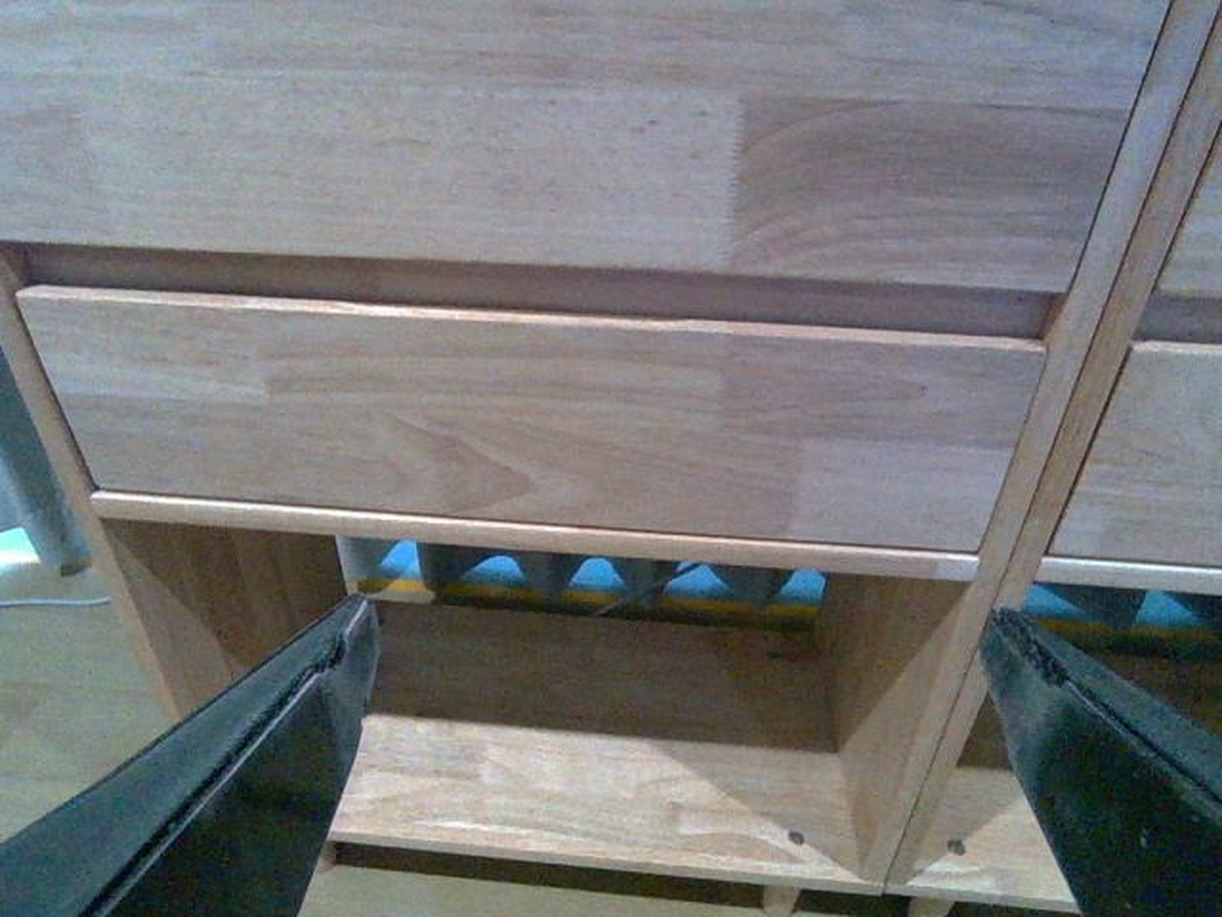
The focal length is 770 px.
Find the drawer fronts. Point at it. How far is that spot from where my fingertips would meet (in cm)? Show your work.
Where the fingertips would meet: pixel (677, 629), depth ~ 10.2 cm
Drawer fronts: pixel (535, 411), depth ~ 42.0 cm
Ahead = object depth - fingertip depth = 42.0 - 10.2 = 31.8 cm
Right of the fingertips ~ -5.0 cm
Down from the fingertips ~ -5.3 cm
Distance = sqrt(ahead**2 + right**2 + down**2) = sqrt(31.8**2 + (-5.0)**2 + (-5.3)**2) = 32.6 cm
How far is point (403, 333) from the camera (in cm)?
40.1
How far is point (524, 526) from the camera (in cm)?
46.2
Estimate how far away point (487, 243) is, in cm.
37.1
